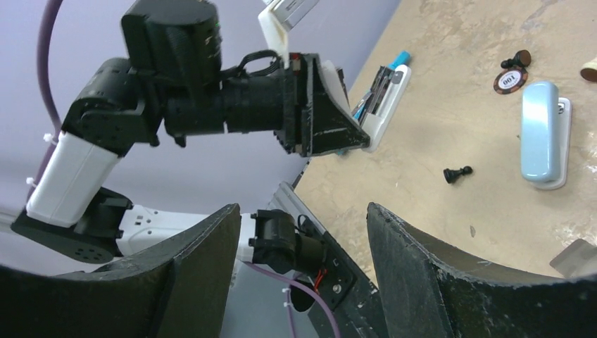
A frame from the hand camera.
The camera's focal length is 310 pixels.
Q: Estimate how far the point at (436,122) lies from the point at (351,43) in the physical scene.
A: The point at (351,43) and the point at (436,122) are 37.8 cm apart.
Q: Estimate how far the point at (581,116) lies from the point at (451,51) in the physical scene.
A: The point at (451,51) and the point at (581,116) are 24.2 cm apart.
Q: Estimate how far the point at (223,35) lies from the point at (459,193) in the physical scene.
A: The point at (459,193) and the point at (223,35) are 55.0 cm apart.
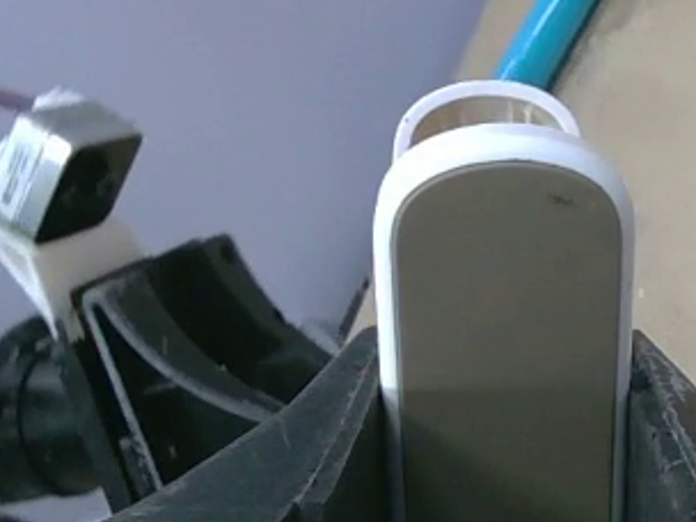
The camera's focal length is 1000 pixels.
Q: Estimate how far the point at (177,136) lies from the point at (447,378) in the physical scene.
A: The point at (447,378) and the point at (177,136) are 67.1 cm apart.
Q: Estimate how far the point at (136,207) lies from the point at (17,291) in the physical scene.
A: The point at (17,291) and the point at (136,207) are 10.1 cm apart.
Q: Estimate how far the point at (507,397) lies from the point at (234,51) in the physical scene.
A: The point at (234,51) and the point at (507,397) are 67.4 cm apart.
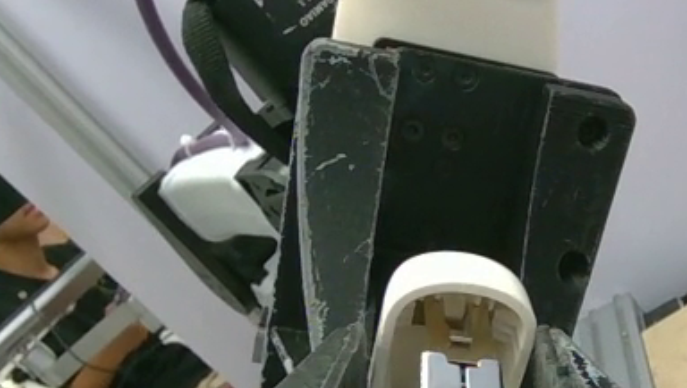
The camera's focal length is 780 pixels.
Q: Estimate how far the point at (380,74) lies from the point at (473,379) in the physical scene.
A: The point at (473,379) and the point at (380,74) are 7.6 cm apart.
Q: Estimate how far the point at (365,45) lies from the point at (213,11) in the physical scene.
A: The point at (213,11) and the point at (365,45) are 8.0 cm apart.
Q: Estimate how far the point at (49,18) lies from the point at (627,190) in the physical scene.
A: The point at (627,190) and the point at (49,18) are 55.8 cm apart.
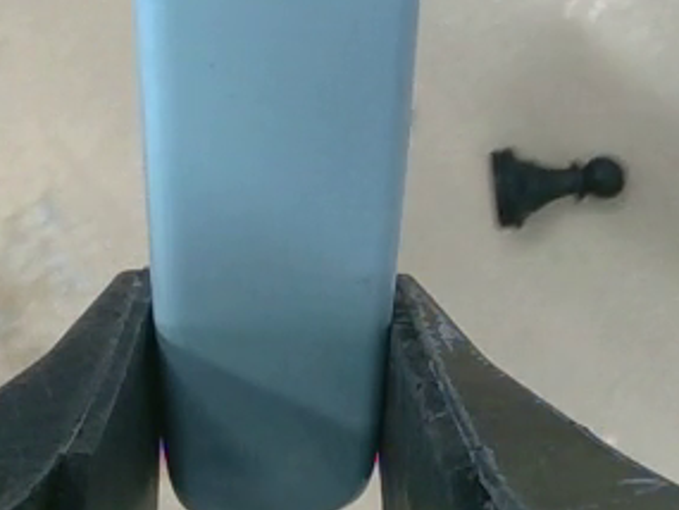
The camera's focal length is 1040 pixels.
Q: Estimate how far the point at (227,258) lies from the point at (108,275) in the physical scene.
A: The point at (108,275) and the point at (227,258) are 22.6 cm apart.
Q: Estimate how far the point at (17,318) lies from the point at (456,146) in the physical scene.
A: The point at (456,146) and the point at (17,318) are 15.9 cm apart.
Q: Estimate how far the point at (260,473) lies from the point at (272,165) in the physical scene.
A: The point at (272,165) and the point at (260,473) are 4.0 cm apart.
